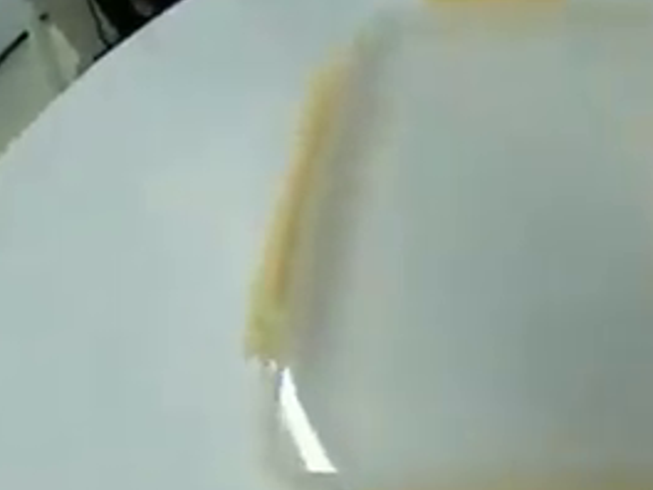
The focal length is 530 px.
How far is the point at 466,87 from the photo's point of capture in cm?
19.3

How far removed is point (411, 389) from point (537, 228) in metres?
0.062

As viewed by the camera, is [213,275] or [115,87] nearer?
[213,275]

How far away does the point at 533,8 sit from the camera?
8.14 inches

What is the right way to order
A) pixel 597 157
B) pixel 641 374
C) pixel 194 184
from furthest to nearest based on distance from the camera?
pixel 194 184
pixel 597 157
pixel 641 374

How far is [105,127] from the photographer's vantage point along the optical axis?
31.0 cm

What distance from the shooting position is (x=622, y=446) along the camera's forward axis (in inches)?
4.20

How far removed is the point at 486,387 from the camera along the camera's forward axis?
132 mm

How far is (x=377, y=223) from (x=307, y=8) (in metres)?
0.165

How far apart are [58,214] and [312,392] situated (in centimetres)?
21.6

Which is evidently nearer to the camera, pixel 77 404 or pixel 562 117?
pixel 562 117

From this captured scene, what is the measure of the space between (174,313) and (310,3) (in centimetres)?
18.5

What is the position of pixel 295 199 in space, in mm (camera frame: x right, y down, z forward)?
(-12, -17, 196)

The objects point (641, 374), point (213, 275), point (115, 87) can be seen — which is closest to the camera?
point (641, 374)

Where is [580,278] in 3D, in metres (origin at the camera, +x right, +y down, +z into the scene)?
(0.072, 0.009, 0.136)

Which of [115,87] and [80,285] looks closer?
[80,285]

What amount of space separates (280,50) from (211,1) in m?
0.126

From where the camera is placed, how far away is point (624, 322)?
0.404 feet

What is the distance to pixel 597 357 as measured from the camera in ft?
0.400

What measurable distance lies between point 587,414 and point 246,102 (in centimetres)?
20.4

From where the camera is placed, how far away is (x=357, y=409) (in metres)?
0.145

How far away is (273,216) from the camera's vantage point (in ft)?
0.654

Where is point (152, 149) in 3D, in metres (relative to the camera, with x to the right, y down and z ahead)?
(-0.095, -0.050, 0.265)
